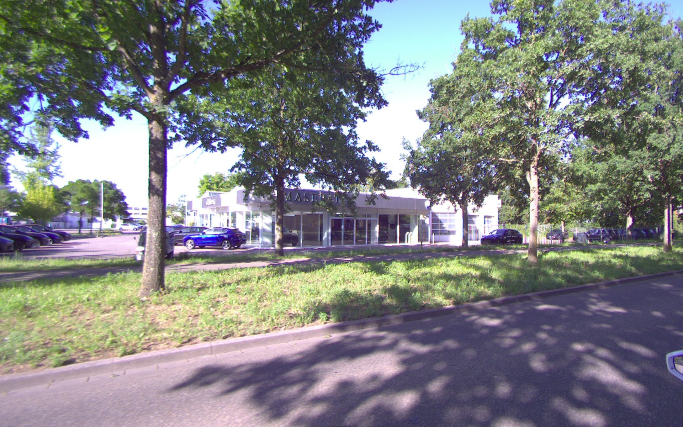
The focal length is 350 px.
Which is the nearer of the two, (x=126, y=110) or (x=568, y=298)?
(x=126, y=110)

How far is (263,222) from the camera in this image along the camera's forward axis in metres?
28.0

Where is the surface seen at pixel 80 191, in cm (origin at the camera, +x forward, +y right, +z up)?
(5070, -3809, 341)

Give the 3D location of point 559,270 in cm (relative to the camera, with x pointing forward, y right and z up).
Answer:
(950, 584, -143)

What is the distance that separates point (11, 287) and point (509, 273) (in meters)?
10.4

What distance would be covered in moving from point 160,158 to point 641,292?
414 inches

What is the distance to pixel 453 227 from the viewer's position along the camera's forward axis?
42278mm

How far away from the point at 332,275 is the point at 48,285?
588 cm

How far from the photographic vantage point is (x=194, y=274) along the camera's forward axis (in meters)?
8.62

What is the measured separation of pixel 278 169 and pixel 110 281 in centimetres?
948

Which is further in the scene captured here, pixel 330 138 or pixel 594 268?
pixel 330 138

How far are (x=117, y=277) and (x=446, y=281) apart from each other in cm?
757

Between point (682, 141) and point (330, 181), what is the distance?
1705 cm

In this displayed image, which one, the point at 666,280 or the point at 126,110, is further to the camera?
the point at 666,280

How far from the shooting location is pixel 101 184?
2332 inches

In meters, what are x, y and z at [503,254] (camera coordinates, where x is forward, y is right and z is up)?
(14.17, 6.43, -1.48)

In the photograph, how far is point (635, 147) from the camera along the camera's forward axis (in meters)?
17.2

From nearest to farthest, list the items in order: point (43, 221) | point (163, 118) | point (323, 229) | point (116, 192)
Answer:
point (163, 118)
point (323, 229)
point (43, 221)
point (116, 192)

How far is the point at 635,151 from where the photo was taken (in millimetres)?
17260

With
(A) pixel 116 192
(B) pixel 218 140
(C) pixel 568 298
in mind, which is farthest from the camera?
(A) pixel 116 192

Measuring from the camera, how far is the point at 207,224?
39.6 m

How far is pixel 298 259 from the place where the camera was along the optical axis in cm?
1224

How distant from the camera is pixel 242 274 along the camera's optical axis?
8.73m
